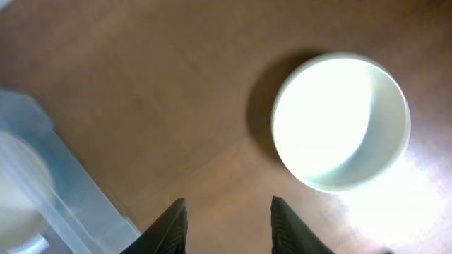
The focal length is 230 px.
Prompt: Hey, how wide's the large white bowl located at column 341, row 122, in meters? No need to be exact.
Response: Close to 0.20 meters.

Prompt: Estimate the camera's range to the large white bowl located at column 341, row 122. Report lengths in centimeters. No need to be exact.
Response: Roughly 38 centimeters.

